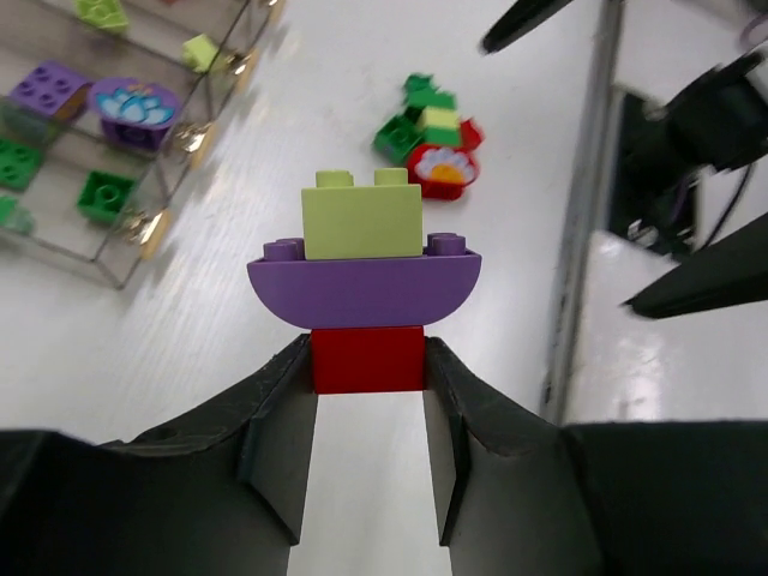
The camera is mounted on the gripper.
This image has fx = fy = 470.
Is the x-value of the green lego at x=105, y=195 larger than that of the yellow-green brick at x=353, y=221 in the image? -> no
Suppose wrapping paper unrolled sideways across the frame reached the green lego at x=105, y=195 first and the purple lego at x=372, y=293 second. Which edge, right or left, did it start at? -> left
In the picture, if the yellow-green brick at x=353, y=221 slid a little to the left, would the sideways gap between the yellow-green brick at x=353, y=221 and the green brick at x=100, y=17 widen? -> no
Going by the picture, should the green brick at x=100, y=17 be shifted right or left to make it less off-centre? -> right
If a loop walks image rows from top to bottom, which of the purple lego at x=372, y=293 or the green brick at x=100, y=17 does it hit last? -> the purple lego
